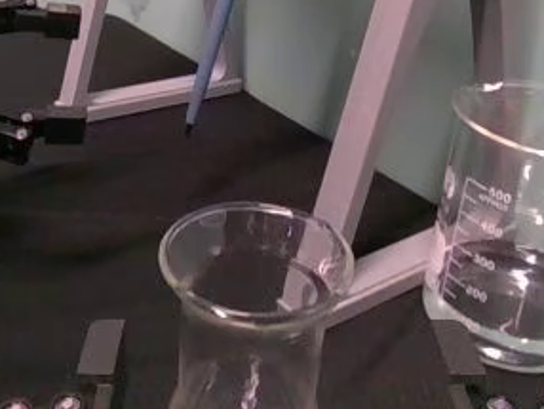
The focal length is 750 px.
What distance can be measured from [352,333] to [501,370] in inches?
2.85

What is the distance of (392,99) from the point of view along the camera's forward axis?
345mm

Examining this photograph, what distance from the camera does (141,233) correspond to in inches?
17.60

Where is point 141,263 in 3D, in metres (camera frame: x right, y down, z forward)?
(-0.073, 0.032, 0.423)

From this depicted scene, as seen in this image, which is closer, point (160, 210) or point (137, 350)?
point (137, 350)

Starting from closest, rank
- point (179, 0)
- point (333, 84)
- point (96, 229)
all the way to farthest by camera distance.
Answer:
1. point (96, 229)
2. point (333, 84)
3. point (179, 0)

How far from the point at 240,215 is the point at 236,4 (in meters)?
0.480

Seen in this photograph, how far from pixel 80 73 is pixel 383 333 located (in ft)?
0.984

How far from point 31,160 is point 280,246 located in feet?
1.183

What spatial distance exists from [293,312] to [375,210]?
34.5 centimetres

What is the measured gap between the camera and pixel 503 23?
14.82 inches

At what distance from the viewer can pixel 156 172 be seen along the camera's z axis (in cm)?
51.4

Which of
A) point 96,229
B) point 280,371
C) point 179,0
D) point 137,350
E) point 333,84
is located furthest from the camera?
point 179,0

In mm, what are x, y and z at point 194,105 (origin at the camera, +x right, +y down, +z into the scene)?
(-45, -58, 431)

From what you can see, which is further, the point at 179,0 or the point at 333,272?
the point at 179,0

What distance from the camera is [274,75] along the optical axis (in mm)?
621

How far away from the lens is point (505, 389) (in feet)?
1.202

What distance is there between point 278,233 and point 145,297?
217mm

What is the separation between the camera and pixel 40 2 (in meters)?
1.004

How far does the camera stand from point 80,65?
54.4 centimetres

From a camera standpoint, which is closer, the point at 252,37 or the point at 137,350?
the point at 137,350

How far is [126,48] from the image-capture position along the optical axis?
28.82 inches

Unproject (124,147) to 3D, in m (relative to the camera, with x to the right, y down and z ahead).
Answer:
(-0.107, -0.042, 0.541)
